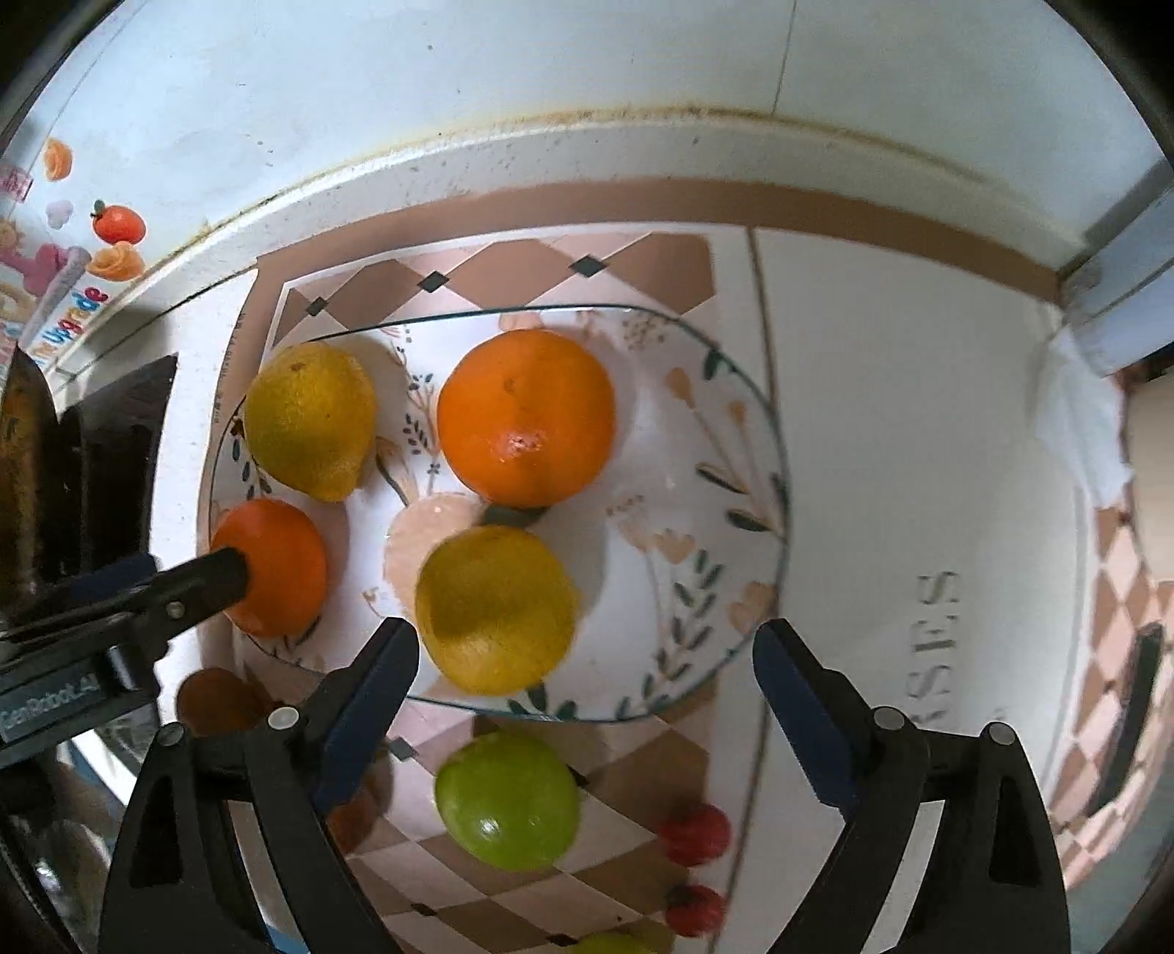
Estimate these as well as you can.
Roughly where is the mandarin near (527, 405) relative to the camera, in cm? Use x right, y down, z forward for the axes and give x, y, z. (-1.7, -2.8, 13.6)
